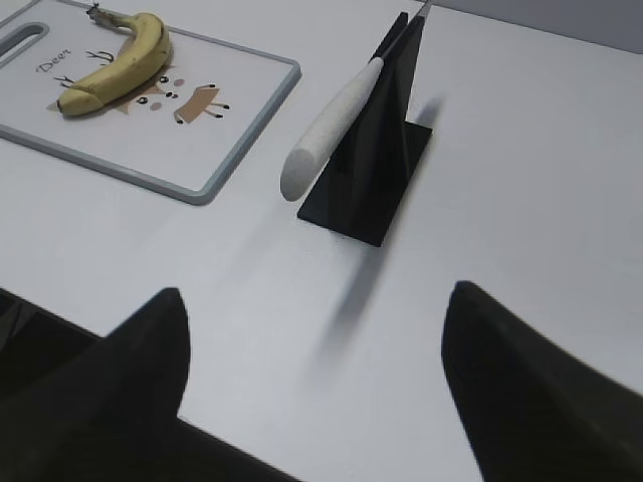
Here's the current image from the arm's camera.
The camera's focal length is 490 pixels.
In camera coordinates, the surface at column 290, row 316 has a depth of 0.379 m.
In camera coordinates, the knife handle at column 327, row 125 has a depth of 0.292 m.
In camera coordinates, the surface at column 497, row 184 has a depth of 0.461 m.
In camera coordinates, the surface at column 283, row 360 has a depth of 0.358 m.
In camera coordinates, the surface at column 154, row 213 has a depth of 0.435 m.
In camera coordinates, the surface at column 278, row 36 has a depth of 0.593 m.
